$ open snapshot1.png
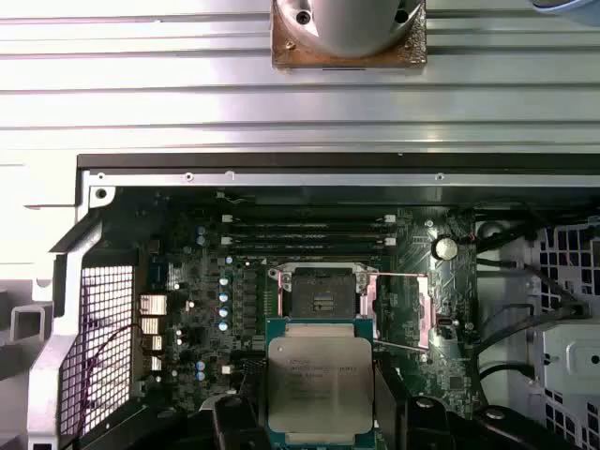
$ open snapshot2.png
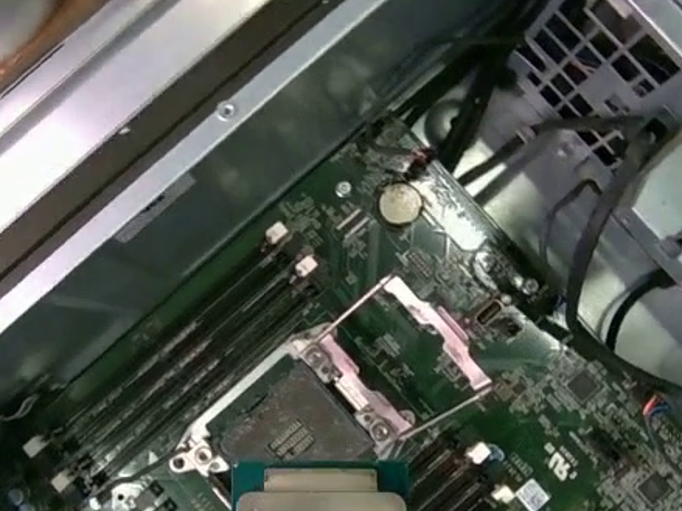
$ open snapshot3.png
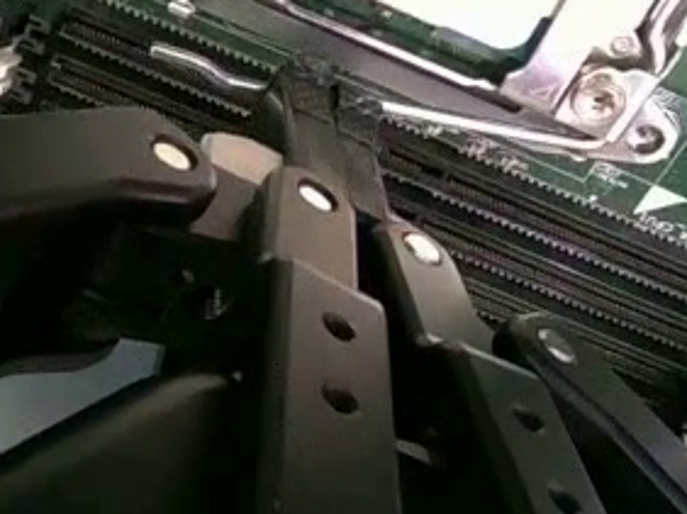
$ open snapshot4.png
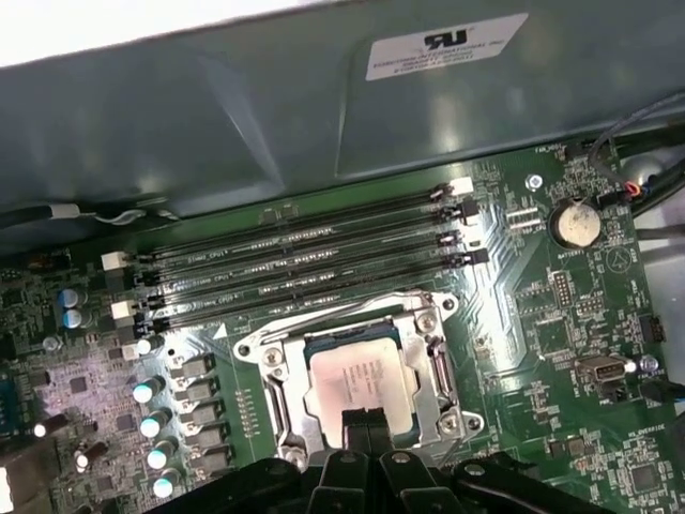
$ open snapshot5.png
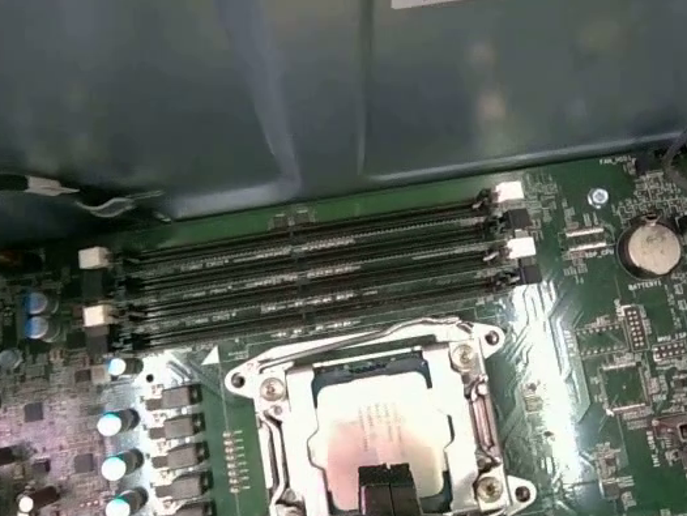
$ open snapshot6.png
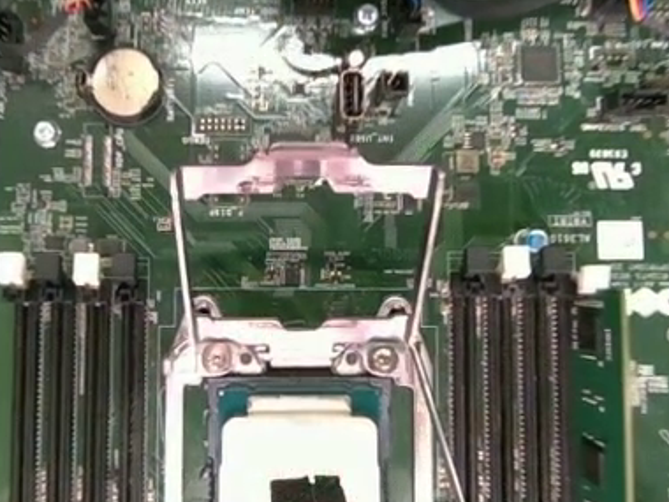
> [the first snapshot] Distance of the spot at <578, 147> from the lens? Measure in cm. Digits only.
36.1
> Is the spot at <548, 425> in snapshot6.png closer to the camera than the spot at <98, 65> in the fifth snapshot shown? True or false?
False
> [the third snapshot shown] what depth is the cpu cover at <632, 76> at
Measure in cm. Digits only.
15.5
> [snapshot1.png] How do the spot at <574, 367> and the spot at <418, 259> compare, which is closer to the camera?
spot at <574, 367>
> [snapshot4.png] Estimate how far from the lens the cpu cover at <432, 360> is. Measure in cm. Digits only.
18.7
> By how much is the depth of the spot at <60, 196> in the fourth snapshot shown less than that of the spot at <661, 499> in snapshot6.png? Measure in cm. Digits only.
7.7
